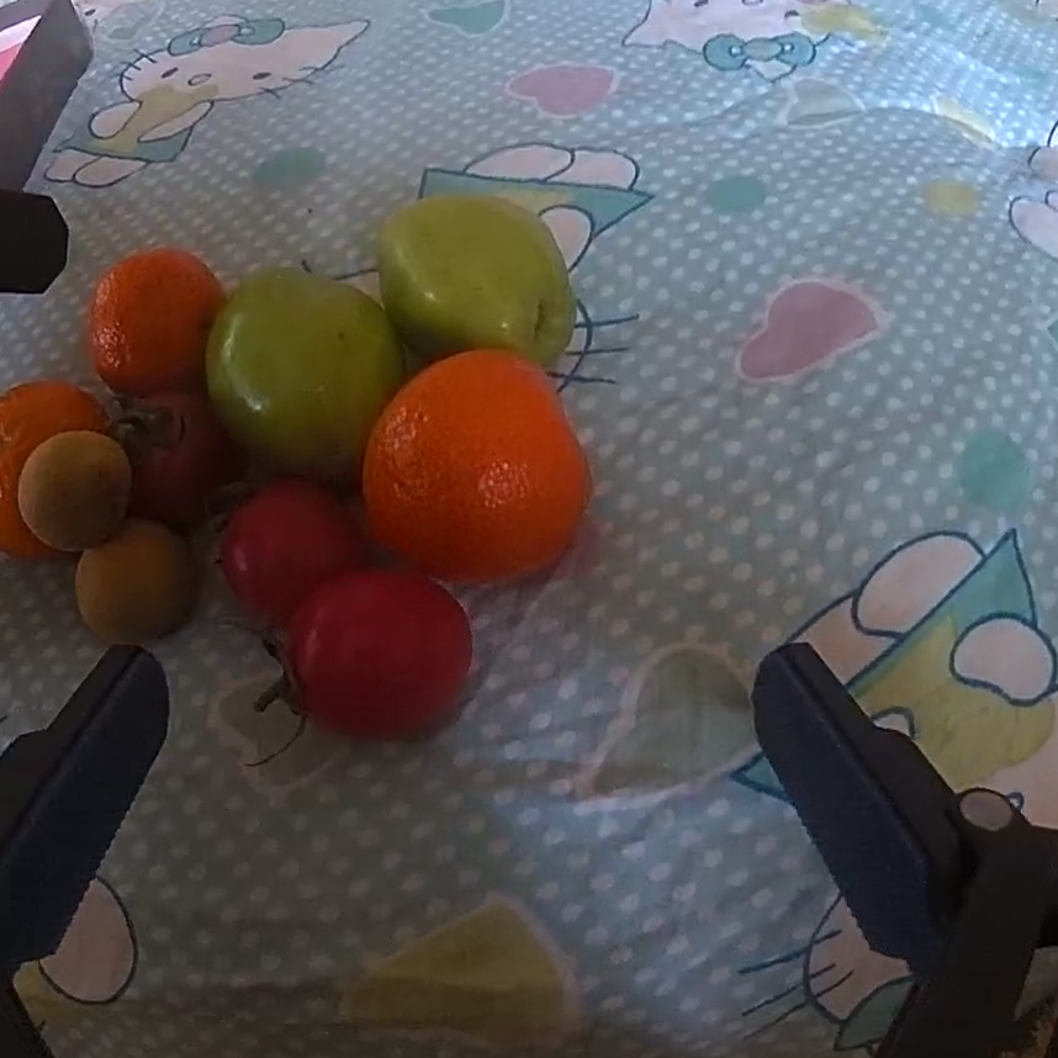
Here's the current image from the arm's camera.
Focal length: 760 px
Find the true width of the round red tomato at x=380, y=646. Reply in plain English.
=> I'd estimate 0.031 m.
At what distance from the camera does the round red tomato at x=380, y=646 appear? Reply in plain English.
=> That's 0.119 m.
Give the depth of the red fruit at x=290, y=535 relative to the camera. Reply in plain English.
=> I'd estimate 0.140 m.
